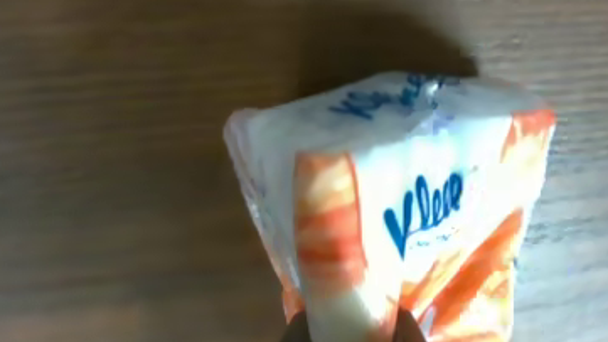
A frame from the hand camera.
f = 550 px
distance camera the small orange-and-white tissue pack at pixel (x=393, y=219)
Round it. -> The camera is 7 centimetres from the small orange-and-white tissue pack at pixel (x=393, y=219).
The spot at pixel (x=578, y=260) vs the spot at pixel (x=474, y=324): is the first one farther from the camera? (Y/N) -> Y
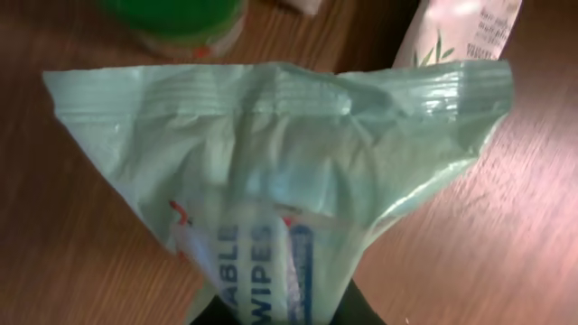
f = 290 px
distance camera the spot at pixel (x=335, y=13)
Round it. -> The camera is 19 centimetres from the spot at pixel (x=335, y=13).
